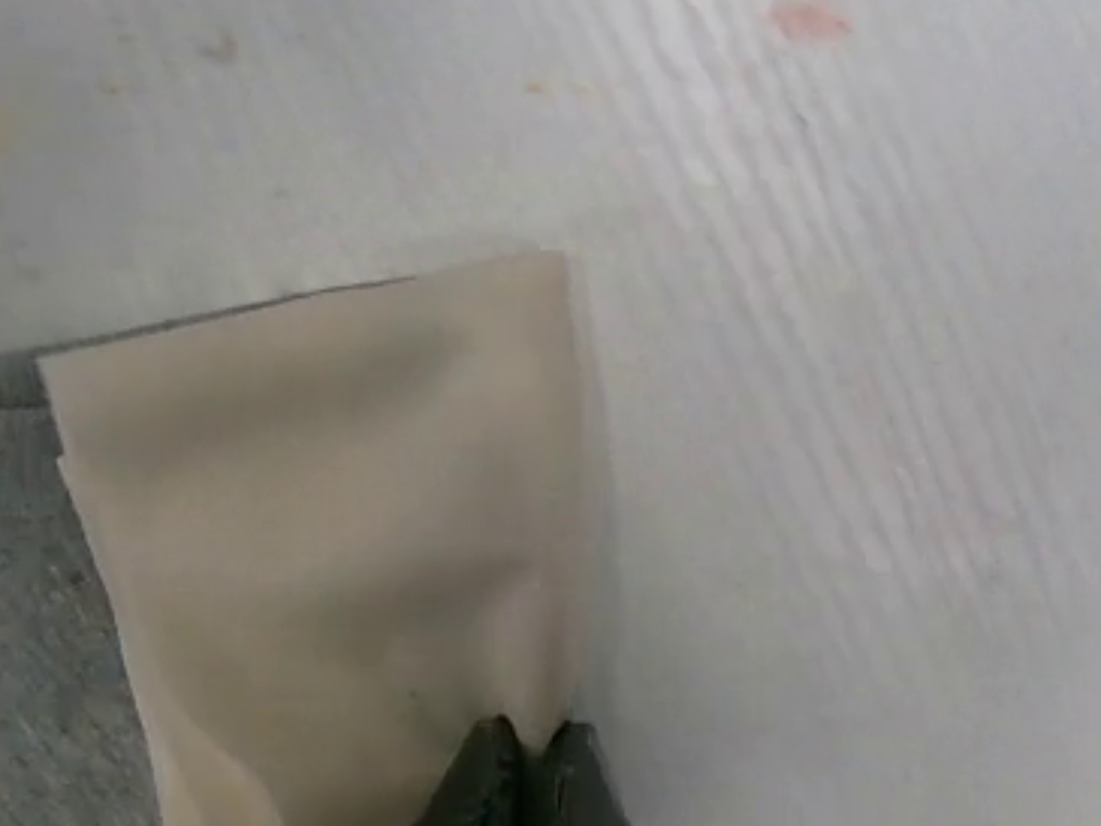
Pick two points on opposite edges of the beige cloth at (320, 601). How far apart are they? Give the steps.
True size ≈ 5.9 cm
Edges: (121, 647), (574, 544)
Size in pixels = sqrt((574 - 121)^2 + (647 - 544)^2) = 465 px
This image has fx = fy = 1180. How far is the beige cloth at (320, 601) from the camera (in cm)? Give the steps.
Distance = focal length * true size / size in pixels = 1180 * 5.9 / 465 = 15.0 cm
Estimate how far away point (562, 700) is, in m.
0.15
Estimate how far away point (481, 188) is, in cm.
14.4
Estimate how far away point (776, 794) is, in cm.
16.0
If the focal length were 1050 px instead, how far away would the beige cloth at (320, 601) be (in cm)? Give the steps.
Distance = focal length * true size / size in pixels = 1050 * 5.9 / 465 = 13.3 cm
